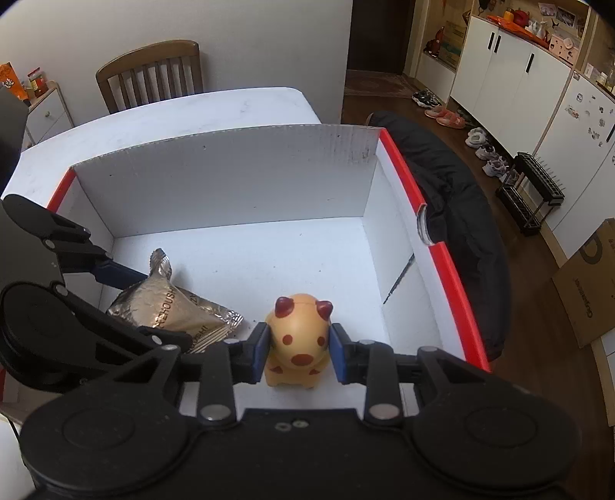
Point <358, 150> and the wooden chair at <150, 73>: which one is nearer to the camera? That would be point <358, 150>.
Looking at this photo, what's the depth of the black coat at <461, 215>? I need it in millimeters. Estimated at 258 mm.
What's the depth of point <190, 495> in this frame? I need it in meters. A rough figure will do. 0.03 m.
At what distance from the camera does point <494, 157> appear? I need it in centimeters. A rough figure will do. It's 156 cm away.
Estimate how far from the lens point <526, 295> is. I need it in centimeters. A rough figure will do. 107 cm, roughly.
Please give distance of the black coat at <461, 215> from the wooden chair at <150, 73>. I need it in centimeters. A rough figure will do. They're about 123 cm apart.
